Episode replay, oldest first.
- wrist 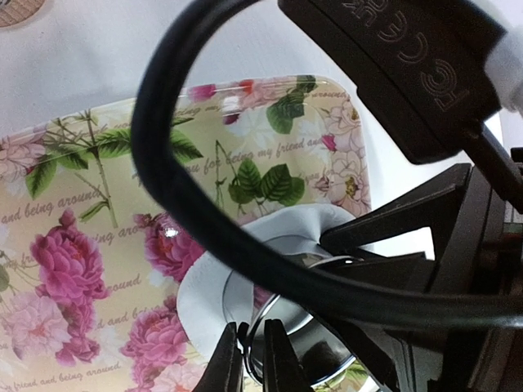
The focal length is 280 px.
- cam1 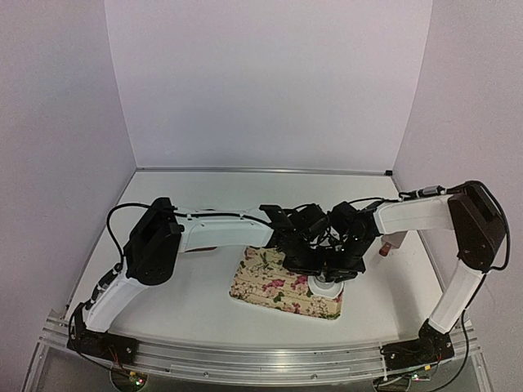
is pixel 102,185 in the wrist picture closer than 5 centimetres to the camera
No
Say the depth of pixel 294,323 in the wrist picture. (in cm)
Estimated at 12.7 centimetres.
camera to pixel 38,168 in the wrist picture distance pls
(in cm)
I'd say 8.4 centimetres.
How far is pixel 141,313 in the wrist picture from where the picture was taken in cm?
It's 10.4 centimetres away.
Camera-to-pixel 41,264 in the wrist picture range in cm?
Pixel 41,264 in the wrist picture sits about 8.5 centimetres away.
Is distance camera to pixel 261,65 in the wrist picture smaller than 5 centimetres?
No
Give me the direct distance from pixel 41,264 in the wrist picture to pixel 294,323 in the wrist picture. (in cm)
Around 11.8 centimetres.
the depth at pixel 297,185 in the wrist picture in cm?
Somewhere near 13.2 centimetres.
